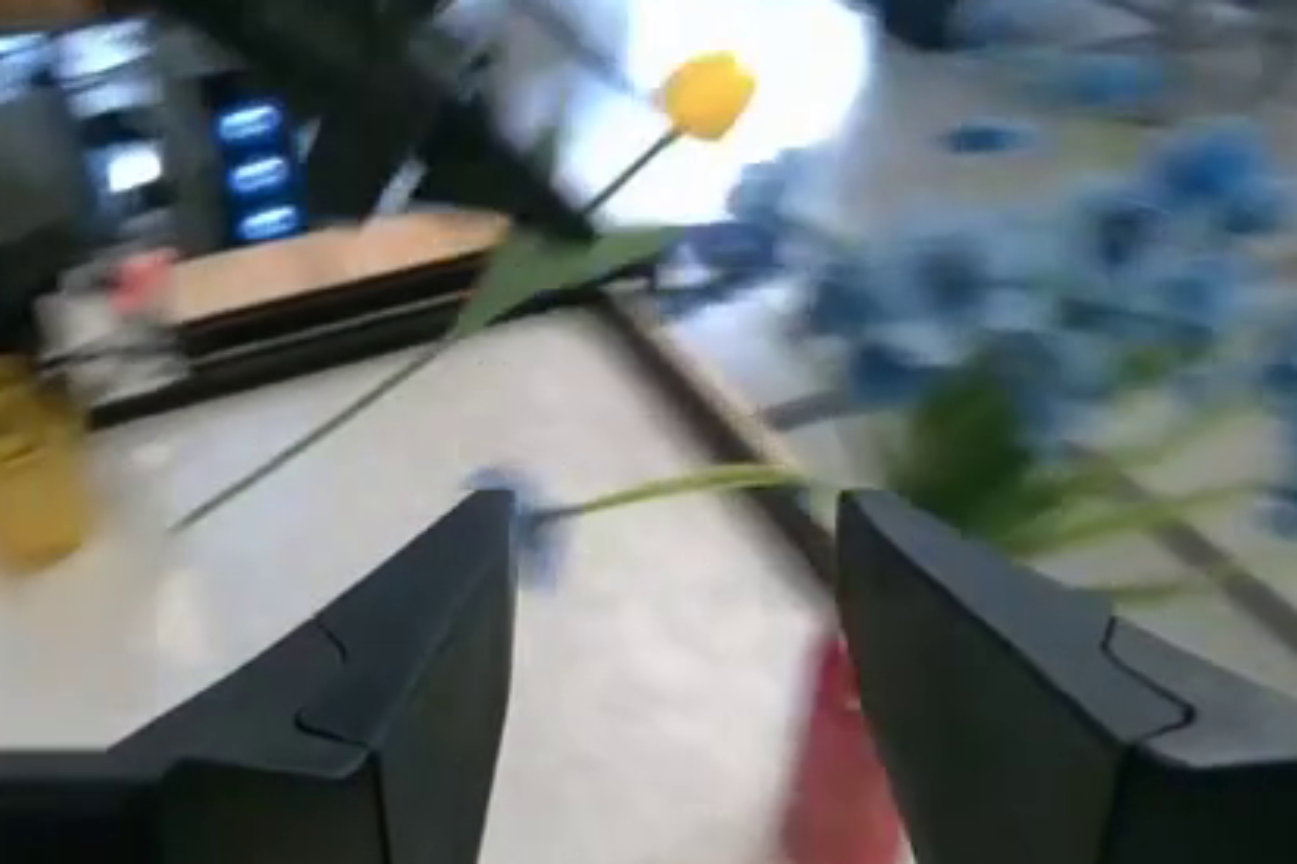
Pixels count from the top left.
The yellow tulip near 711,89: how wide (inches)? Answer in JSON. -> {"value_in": 1.3}
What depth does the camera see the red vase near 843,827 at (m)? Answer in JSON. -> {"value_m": 0.367}
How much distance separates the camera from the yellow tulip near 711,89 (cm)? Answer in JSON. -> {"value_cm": 36.8}
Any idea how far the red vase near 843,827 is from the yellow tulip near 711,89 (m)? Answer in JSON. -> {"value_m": 0.271}
